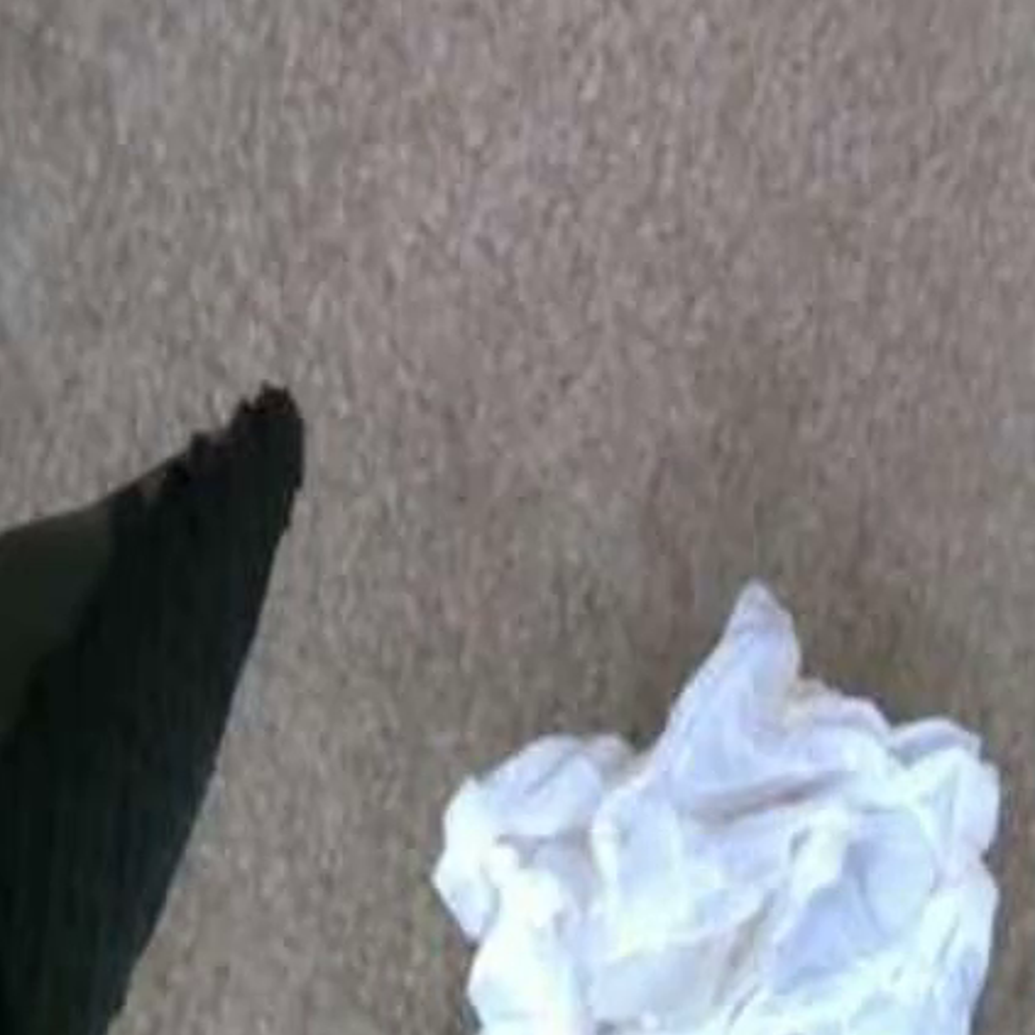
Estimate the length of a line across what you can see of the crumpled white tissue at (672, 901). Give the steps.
True size ≈ 8.3 cm
Opposite edges: (435, 888), (995, 921)
Apparent size = √((995 - 435)² + (921 - 888)²) = 561 px
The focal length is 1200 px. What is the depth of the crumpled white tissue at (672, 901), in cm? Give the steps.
Distance = focal length · true size / apparent size = 1200 · 8.3 / 561 = 17.8 cm
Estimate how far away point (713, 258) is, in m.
0.191
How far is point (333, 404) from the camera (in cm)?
18.6
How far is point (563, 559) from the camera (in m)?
0.188
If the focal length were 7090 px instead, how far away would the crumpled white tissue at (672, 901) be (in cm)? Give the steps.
Distance = focal length · true size / apparent size = 7090 · 8.3 / 561 = 104.9 cm
